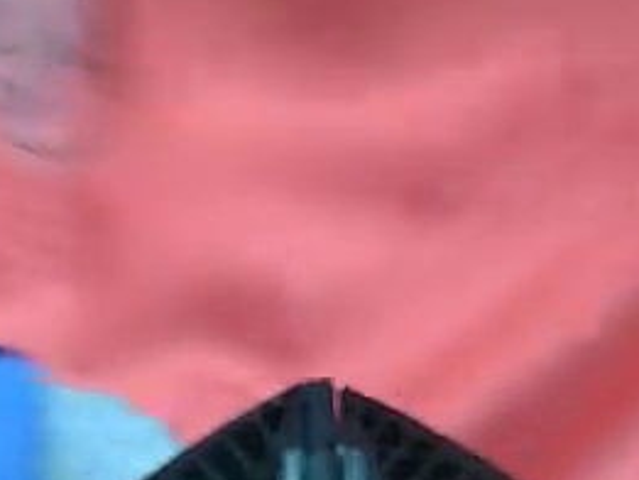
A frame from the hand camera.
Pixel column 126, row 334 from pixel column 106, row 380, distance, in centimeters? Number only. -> 1.0
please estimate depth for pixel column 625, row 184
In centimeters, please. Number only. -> 17.4
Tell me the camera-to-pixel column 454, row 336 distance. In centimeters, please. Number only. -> 18.6
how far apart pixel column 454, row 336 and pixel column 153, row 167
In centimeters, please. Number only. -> 5.7
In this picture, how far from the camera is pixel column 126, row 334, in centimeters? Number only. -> 18.9
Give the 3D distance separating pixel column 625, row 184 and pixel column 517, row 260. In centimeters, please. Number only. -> 2.1
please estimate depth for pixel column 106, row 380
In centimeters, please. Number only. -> 19.3
